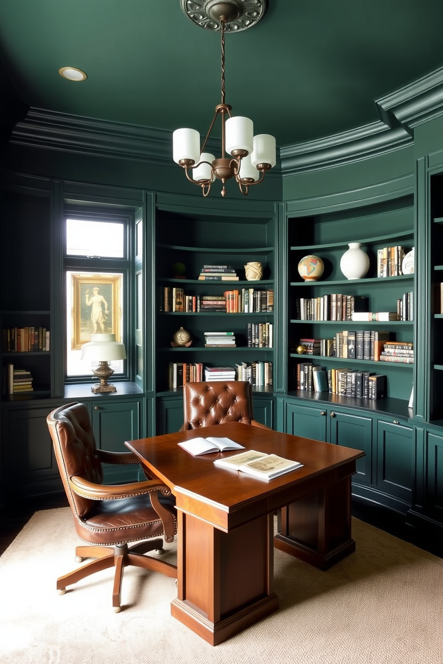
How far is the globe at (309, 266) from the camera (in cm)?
414.1
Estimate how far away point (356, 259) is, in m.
3.85
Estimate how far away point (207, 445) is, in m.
2.60
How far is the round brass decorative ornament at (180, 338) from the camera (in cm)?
425.4
